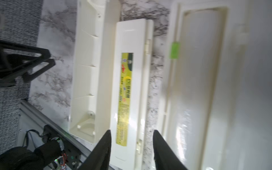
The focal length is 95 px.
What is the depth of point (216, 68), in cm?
13.1
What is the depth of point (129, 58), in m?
0.221
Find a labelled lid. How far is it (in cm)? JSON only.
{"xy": [128, 82], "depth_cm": 22.2}
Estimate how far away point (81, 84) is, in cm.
24.6
